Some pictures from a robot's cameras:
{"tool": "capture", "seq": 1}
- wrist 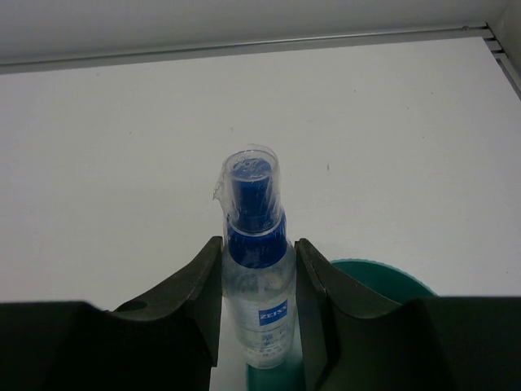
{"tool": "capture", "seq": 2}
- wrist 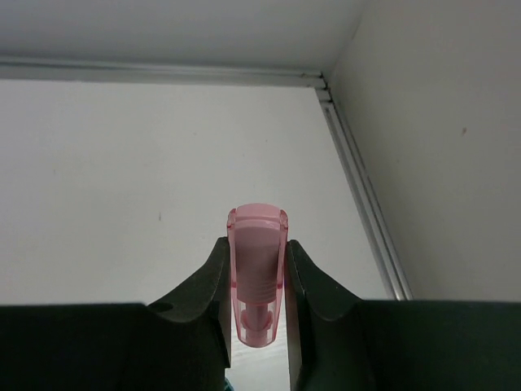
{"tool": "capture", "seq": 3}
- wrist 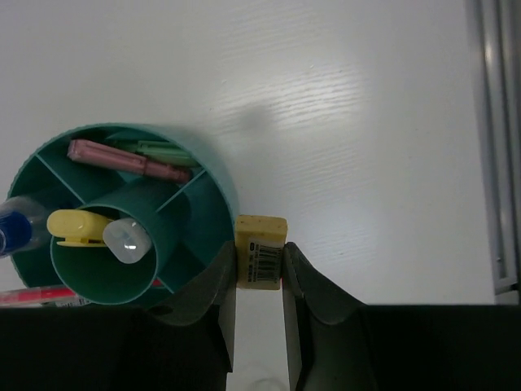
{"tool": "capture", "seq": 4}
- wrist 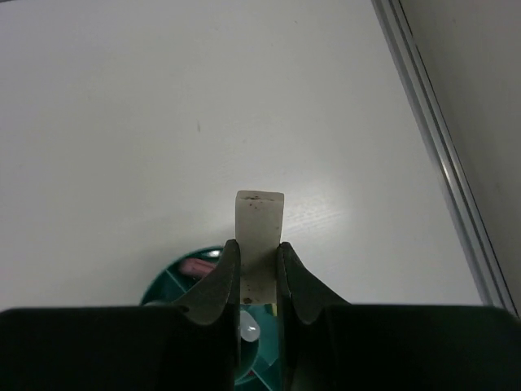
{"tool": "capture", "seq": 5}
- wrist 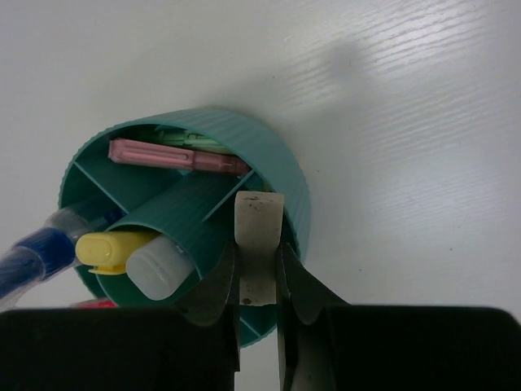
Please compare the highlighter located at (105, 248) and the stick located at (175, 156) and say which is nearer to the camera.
The highlighter

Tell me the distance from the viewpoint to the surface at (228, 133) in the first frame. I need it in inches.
Approximately 16.2 inches

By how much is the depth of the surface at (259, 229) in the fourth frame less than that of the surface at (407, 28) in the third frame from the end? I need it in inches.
5.5 inches

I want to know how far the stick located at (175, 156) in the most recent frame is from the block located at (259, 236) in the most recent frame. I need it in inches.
Approximately 3.3 inches

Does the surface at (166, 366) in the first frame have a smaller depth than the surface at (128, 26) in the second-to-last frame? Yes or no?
Yes

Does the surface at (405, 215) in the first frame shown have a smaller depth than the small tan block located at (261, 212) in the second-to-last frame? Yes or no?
No

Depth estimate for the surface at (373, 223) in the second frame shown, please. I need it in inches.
Approximately 19.0 inches

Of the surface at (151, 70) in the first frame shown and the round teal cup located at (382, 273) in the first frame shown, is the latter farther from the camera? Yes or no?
No

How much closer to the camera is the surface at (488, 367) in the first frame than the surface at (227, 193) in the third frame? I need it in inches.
7.7 inches

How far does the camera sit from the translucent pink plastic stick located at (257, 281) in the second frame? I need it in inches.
Approximately 5.7 inches

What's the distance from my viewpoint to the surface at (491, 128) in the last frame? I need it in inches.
Approximately 8.0 inches

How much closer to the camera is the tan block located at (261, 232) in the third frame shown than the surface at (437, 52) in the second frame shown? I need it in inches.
10.6 inches

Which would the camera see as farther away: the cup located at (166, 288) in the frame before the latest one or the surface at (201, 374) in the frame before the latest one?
The cup located at (166, 288) in the frame before the latest one

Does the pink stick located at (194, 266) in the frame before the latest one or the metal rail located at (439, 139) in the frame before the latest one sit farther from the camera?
The metal rail

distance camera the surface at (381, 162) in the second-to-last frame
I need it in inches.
Approximately 15.7 inches

